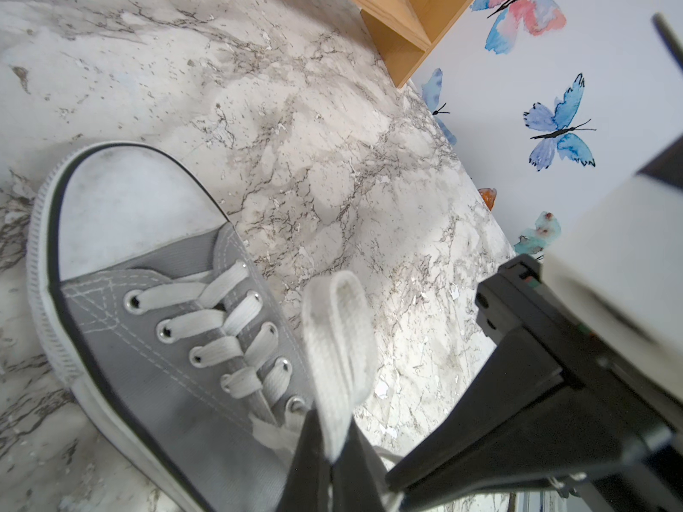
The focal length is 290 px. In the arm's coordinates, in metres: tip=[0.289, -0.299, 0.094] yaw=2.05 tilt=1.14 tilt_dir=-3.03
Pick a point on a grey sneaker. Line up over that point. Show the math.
Grey sneaker: at (170, 344)
Spot straight below the gripper: (282, 427)
Offset right in the image ≈ -0.045 m
Offset up in the image ≈ 0.028 m
Image right, in the arm's axes = (cos(yaw), sin(yaw)) = (cos(2.05), sin(2.05)) = (-0.461, 0.887)
Image up, in the arm's axes = (-sin(yaw), cos(yaw)) = (-0.887, -0.461)
Move = offset right * image right + offset up * image up = -0.045 * (-0.461, 0.887) + 0.028 * (-0.887, -0.461) = (-0.004, -0.053) m
Target = tip + move = (0.289, -0.299) + (-0.004, -0.053) = (0.285, -0.352) m
Distance to move = sqrt((-0.004)^2 + (-0.053)^2) = 0.053 m
Lined up before the move (within 0.02 m)? 0.053 >= 0.02, so no
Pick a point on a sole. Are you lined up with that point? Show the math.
Sole: at (64, 358)
Spot straight below the gripper: (282, 427)
Offset right in the image ≈ -0.076 m
Offset up in the image ≈ 0.020 m
Image right, in the arm's axes = (cos(yaw), sin(yaw)) = (cos(2.05), sin(2.05)) = (-0.461, 0.887)
Image up, in the arm's axes = (-sin(yaw), cos(yaw)) = (-0.887, -0.461)
Move = offset right * image right + offset up * image up = -0.076 * (-0.461, 0.887) + 0.020 * (-0.887, -0.461) = (0.017, -0.077) m
Target = tip + move = (0.289, -0.299) + (0.017, -0.077) = (0.306, -0.376) m
Distance to move = sqrt(0.017^2 + (-0.077)^2) = 0.079 m
Lined up (within 0.02 m)? 0.079 >= 0.02, so no
